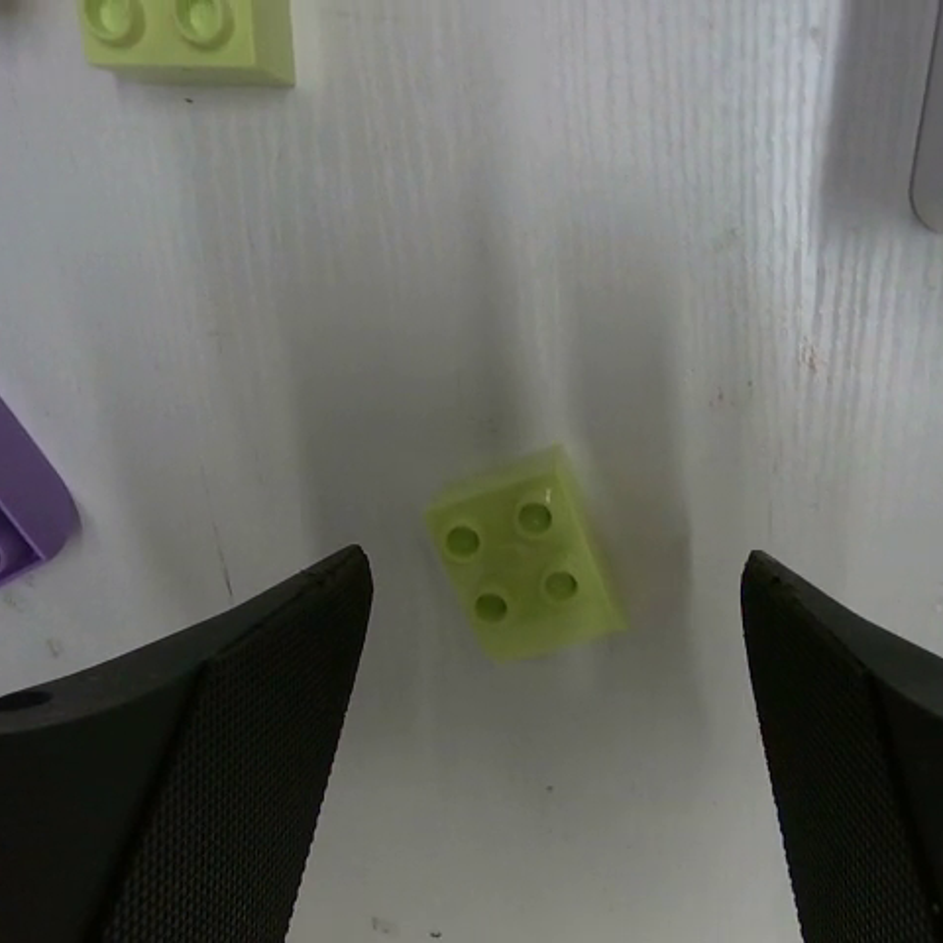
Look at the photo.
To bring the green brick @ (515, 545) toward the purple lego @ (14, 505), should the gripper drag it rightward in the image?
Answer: No.
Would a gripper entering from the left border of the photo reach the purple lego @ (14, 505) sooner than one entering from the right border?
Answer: Yes.
